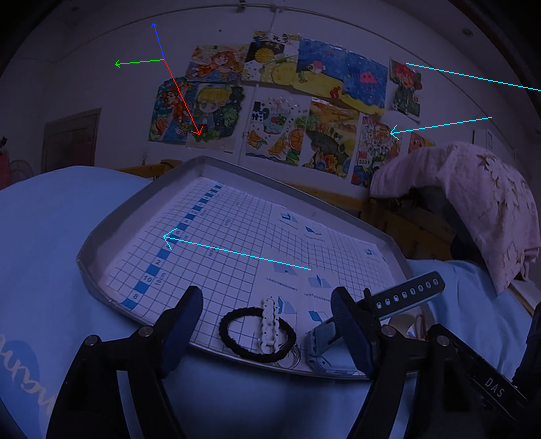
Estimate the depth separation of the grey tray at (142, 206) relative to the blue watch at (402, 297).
8.0 cm
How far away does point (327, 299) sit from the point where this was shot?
19.0 cm
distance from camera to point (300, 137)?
90.3 cm
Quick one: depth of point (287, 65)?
76.5 cm
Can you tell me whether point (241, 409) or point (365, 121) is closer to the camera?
Point (241, 409)
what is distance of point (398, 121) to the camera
82.7 cm
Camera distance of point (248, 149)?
93.3 cm
